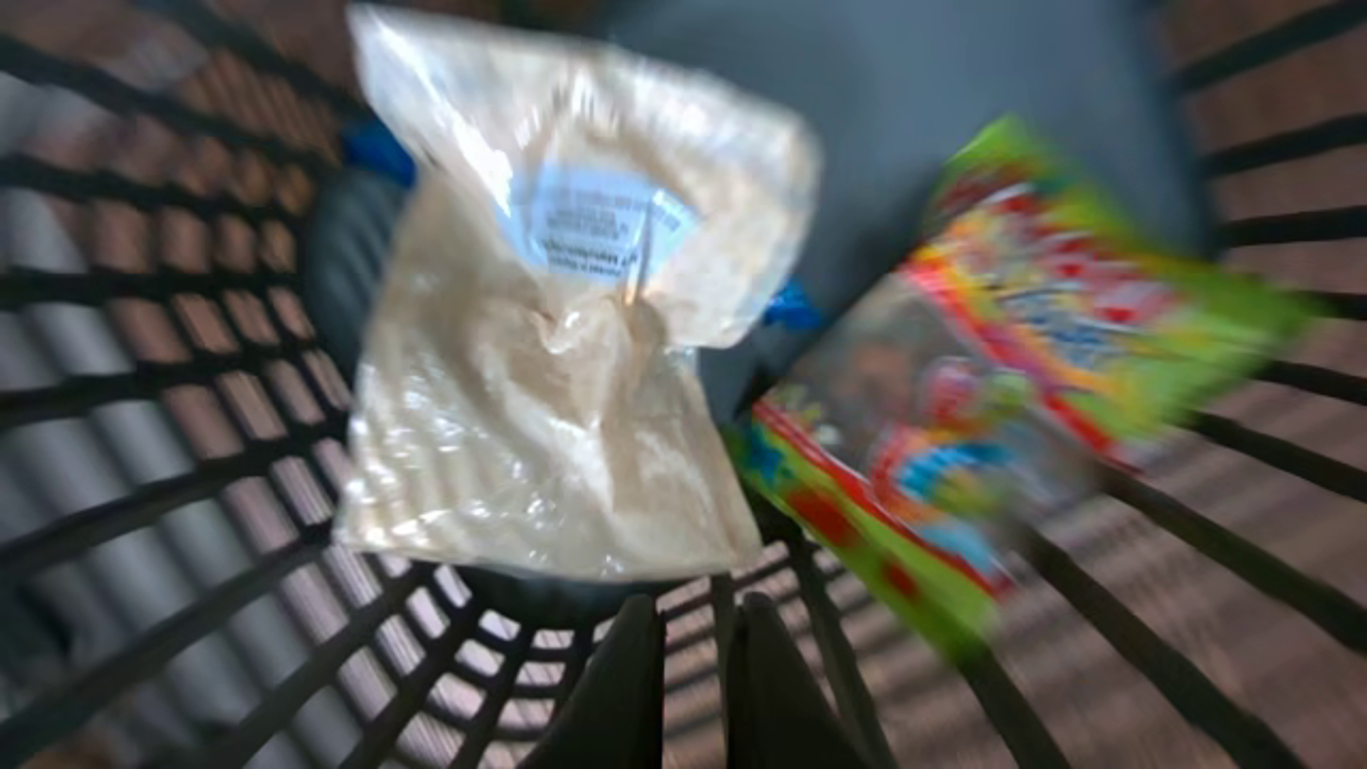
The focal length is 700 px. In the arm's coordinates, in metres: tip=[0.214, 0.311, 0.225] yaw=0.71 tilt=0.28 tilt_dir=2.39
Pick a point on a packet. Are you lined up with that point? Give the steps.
Packet: at (601, 233)
Spot straight below the gripper: (697, 406)
Gap right in the picture ≈ -0.035 m
Gap up in the picture ≈ 0.059 m
Picture right, in the arm's axes = (cos(yaw), sin(yaw)) = (cos(0.71), sin(0.71)) = (0.758, 0.652)
Picture up, in the arm's axes = (-sin(yaw), cos(yaw)) = (-0.652, 0.758)
Move = gap right × picture right + gap up × picture up = -0.035 × (0.758, 0.652) + 0.059 × (-0.652, 0.758) = (-0.065, 0.022) m
New position = tip + move = (0.214, 0.311) + (-0.065, 0.022) = (0.149, 0.333) m
Length of the move = √((-0.065)² + 0.022²) = 0.069 m
Lined up (within 0.02 m)? 0.069 ≥ 0.02, so no
